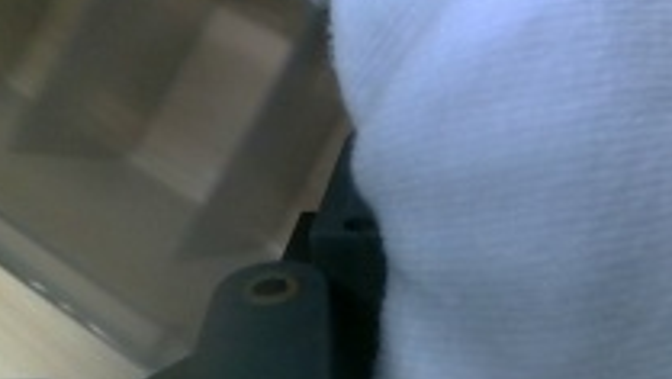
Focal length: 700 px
**Is the white sock near x=544, y=133 at a shallower depth than the spot at pixel x=168, y=345? Yes or no?**
Yes.

**Is the spot at pixel x=11, y=377 at a shallower depth than the spot at pixel x=609, y=20? Yes or no?**
No.

**Is the spot at pixel x=496, y=232 at a shallower depth than the spot at pixel x=229, y=194? Yes or no?**
Yes.

**Is the spot at pixel x=509, y=377 at a shallower depth than the spot at pixel x=36, y=239? Yes or no?**
Yes.

**Distance, the spot at pixel x=168, y=345 to the white sock near x=544, y=133? (Unit: inches)**
Approximately 4 in.

**what's the real distance the spot at pixel x=496, y=232 to the spot at pixel x=609, y=20
(Unit: inches)**
Approximately 1 in.

**What is the Euclidean distance between the spot at pixel x=509, y=377 and the spot at pixel x=229, y=194? (Unit: inches)**
Approximately 5 in.

